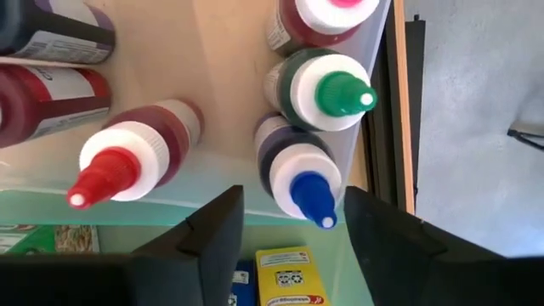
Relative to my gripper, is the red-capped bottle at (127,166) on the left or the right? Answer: Left
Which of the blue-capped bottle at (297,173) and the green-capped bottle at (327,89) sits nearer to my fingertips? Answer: The blue-capped bottle
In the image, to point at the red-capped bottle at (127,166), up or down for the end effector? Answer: Up
